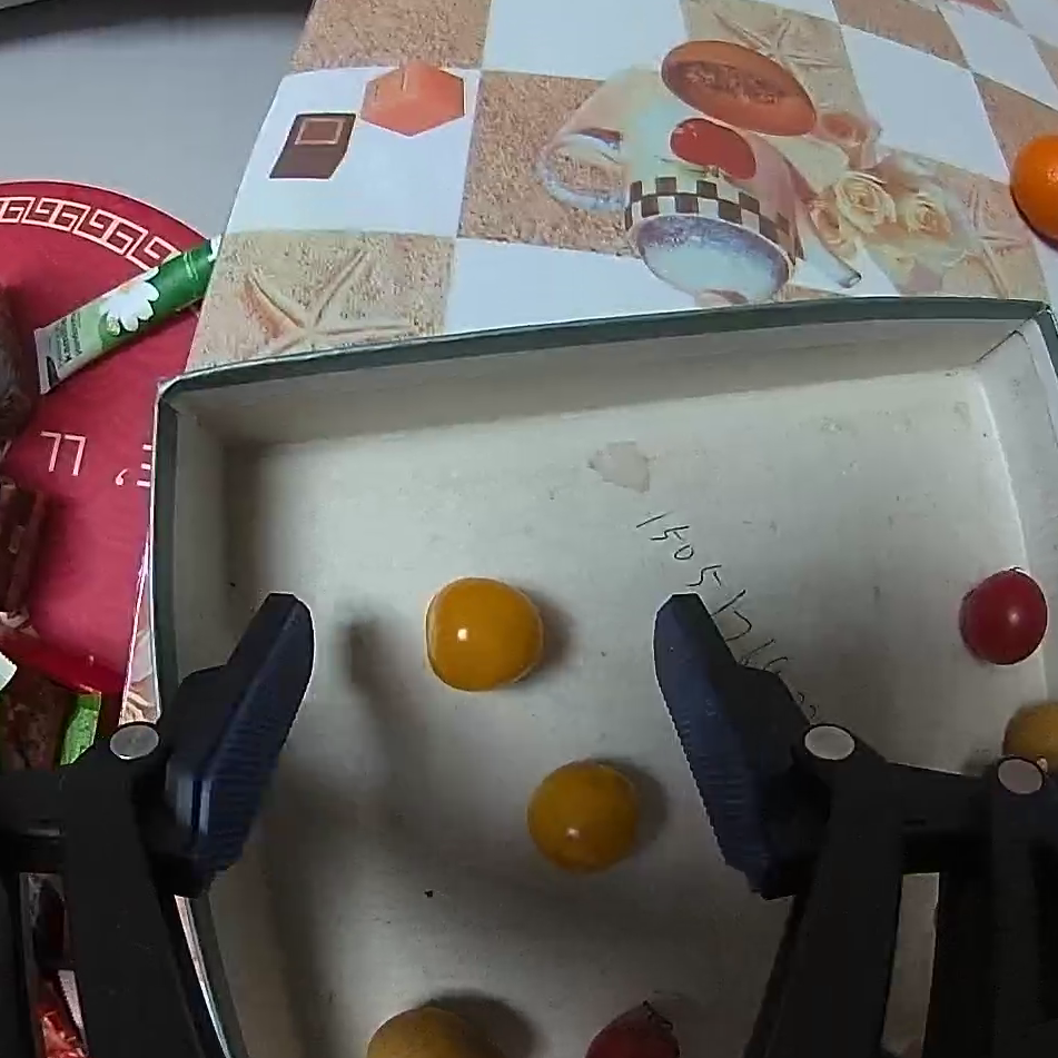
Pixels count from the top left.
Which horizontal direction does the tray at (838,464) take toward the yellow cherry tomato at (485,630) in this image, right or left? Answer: left
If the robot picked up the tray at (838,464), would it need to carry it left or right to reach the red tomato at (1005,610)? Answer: right
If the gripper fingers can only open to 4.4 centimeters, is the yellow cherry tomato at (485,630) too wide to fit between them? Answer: Nope.
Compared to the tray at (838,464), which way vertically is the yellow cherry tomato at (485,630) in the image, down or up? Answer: down
